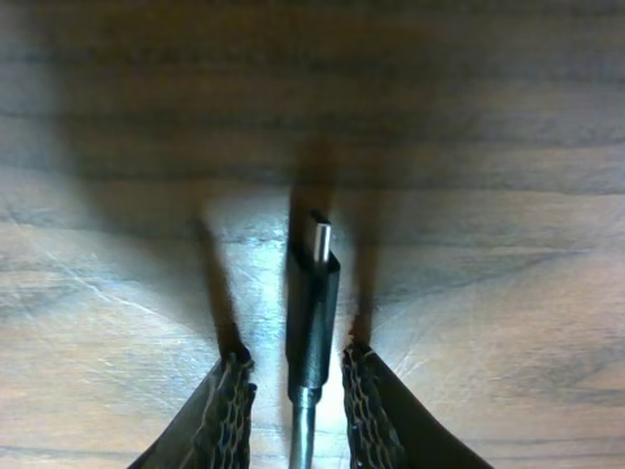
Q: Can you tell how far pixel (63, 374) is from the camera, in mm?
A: 91 mm.
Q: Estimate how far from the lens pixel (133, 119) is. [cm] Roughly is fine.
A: 6 cm.
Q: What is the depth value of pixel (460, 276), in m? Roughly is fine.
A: 0.08 m.
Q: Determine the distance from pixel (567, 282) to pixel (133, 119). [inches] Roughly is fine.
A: 3 in.
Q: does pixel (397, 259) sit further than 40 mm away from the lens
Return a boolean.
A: True
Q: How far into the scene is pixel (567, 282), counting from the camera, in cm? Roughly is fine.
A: 9 cm.
